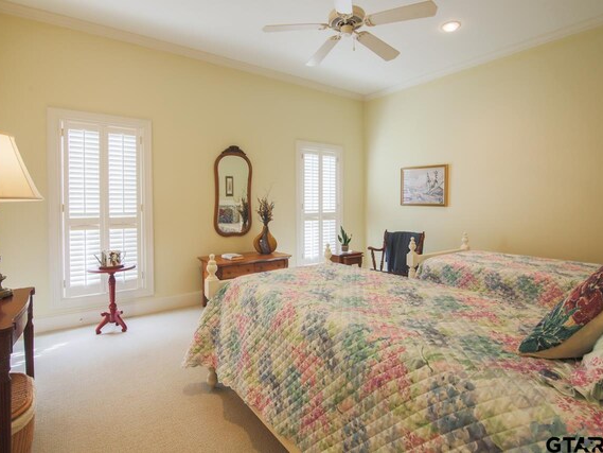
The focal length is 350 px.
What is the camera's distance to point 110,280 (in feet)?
11.0

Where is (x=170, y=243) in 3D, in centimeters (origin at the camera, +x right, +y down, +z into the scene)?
(-155, 20, 402)

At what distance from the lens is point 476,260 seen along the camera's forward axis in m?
3.50

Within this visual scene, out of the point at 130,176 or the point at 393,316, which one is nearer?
the point at 393,316

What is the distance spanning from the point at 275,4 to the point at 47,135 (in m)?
2.49

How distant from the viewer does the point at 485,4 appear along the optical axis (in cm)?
317

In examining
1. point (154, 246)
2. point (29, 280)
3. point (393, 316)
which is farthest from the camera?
point (154, 246)

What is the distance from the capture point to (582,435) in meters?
0.87

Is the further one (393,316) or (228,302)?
(228,302)

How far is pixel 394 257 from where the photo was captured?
493 cm

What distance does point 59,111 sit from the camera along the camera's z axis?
10.9ft

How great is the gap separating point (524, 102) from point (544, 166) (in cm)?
77

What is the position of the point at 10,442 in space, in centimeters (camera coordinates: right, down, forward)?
(-116, 86, 134)

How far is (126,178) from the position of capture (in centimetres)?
369

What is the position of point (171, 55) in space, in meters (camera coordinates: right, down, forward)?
(-1.51, -1.97, 3.94)

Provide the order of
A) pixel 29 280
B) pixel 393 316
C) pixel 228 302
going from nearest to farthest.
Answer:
pixel 393 316
pixel 228 302
pixel 29 280

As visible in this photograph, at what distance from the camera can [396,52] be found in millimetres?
2904

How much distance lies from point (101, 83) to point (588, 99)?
498cm

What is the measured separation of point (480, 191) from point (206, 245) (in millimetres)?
3524

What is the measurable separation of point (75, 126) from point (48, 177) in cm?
57

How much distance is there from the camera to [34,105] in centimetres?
321

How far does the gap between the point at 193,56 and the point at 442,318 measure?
3.97 metres
